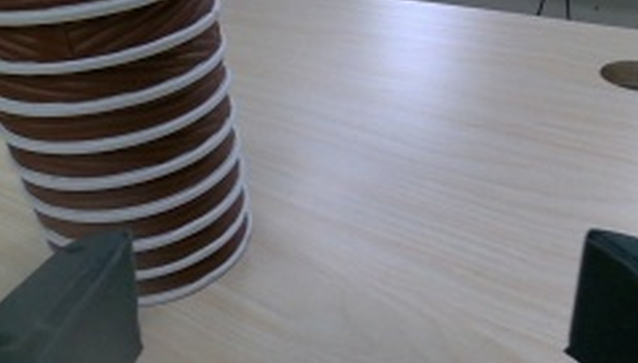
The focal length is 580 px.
The distance from the camera to the point at 19,112 is 7 inches.
By my estimate, the point at 509,49 is 17 inches from the camera.
Looking at the point at 395,197 and the point at 199,313, the one further back is the point at 395,197.
In camera coordinates, the point at 461,215 has a depth of 10 inches.
Relative to the camera, the point at 509,226 sits at a depth of 10 inches.
The point at 133,17 has a depth from the camera of 7 inches.
